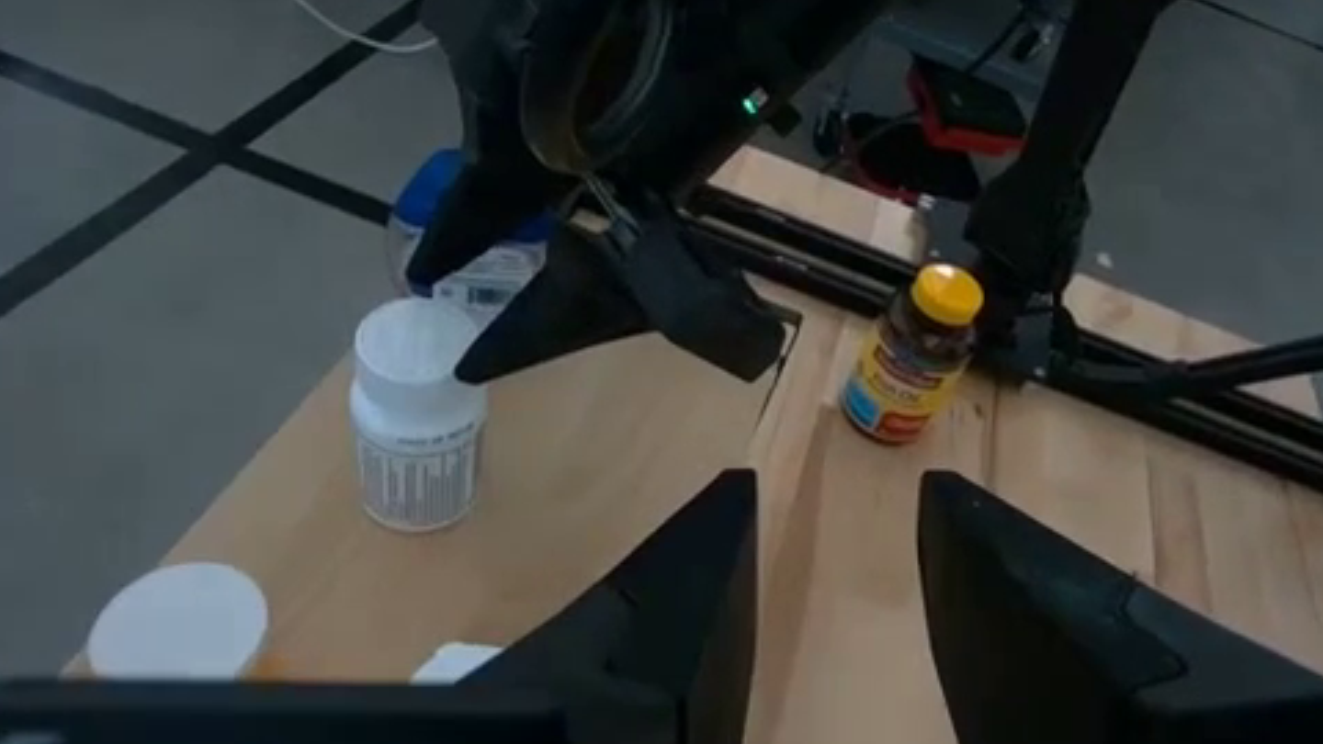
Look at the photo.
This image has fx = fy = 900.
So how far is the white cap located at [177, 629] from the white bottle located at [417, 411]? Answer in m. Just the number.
0.101
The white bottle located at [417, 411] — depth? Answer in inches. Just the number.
12.9
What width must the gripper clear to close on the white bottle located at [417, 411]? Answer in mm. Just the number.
47
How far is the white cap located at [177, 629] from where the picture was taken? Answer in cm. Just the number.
25.8
